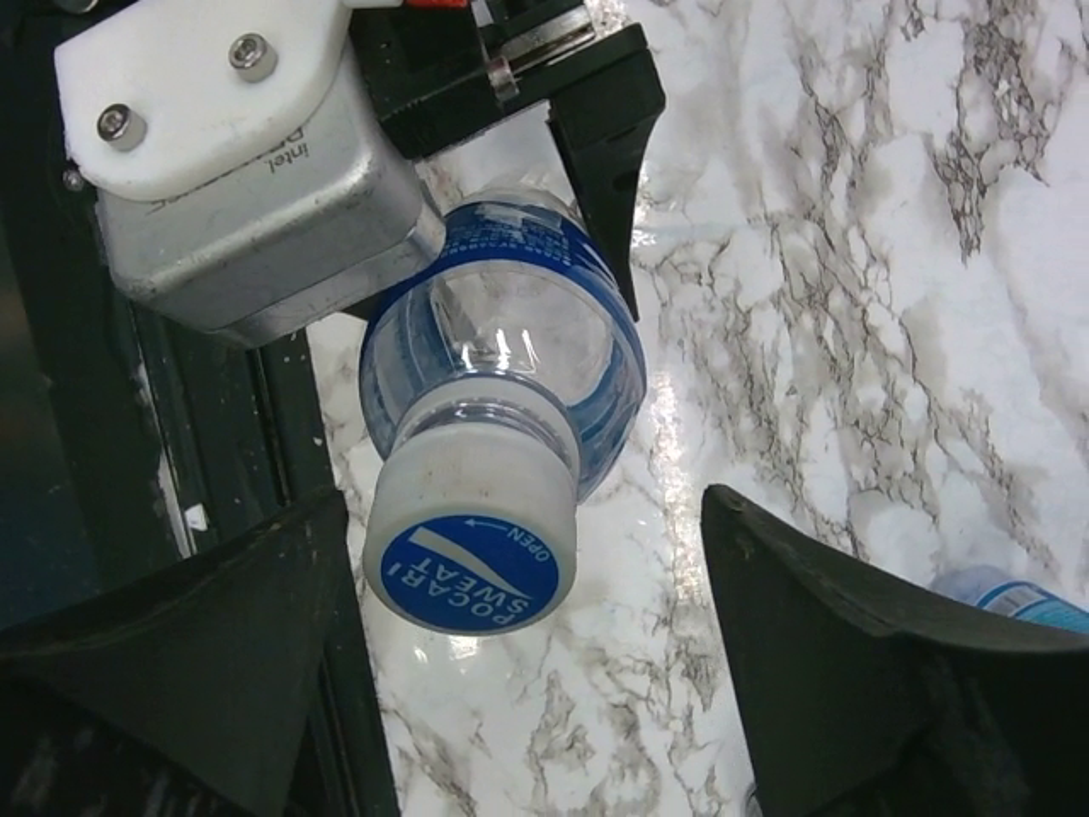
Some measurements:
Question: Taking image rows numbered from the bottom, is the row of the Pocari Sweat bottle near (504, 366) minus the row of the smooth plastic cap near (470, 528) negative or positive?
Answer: Positive

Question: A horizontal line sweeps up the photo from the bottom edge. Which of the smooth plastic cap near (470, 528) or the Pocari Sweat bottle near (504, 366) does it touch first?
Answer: The smooth plastic cap

